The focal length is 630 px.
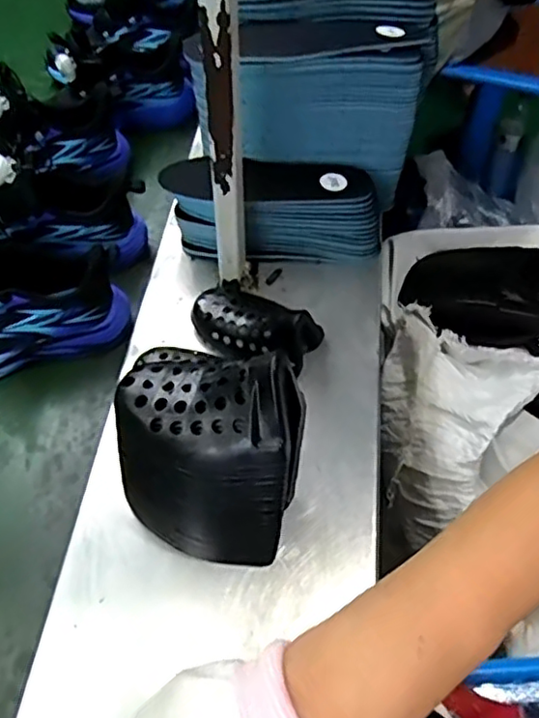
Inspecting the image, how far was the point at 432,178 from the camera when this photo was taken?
1068 mm

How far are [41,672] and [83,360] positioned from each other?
280 mm

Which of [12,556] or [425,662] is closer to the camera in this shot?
[425,662]

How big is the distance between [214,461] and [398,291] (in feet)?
1.429

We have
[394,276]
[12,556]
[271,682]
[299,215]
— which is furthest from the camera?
[394,276]

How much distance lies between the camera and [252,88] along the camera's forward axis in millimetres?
574

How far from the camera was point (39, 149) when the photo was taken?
2.271ft

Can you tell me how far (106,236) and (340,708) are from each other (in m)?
0.524

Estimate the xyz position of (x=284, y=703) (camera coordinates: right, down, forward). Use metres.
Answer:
(0.006, 0.127, 0.228)

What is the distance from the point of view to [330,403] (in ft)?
1.859

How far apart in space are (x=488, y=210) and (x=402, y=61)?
20.70 inches

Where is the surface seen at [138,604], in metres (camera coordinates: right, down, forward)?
(-0.095, 0.179, 0.457)

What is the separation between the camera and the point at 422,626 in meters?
0.253

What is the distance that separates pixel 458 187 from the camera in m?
1.118

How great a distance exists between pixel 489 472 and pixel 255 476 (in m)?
0.371

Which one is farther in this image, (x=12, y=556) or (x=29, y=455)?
(x=29, y=455)

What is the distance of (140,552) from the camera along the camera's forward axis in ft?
1.588

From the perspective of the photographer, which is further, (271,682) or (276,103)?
(276,103)

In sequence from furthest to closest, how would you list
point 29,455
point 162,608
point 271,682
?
point 29,455 > point 162,608 > point 271,682

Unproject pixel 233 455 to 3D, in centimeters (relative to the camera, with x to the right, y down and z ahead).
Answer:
(-2.4, 6.3, 40.8)

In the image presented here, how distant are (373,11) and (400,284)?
30.3 cm

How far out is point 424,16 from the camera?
0.612m

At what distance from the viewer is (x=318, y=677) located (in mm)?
239
